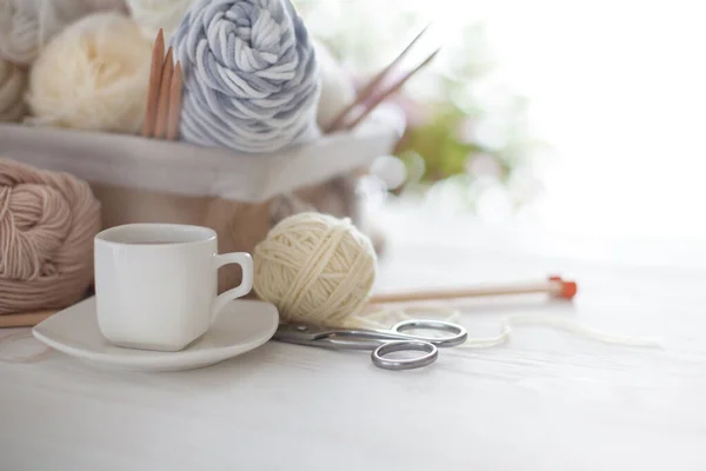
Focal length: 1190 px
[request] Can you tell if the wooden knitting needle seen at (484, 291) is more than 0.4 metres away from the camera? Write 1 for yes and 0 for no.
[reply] 1
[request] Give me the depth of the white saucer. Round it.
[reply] The depth is 0.63 metres.
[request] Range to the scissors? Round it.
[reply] 0.68 metres.
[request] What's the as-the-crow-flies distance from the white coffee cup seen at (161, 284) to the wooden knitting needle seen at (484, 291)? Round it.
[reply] The distance is about 0.25 metres.
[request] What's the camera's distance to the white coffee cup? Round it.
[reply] It's about 0.63 metres away.
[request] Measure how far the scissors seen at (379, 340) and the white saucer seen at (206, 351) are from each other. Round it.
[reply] About 0.11 metres, straight-line.
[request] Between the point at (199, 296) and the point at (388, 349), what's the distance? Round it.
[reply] Straight line: 0.11 metres.
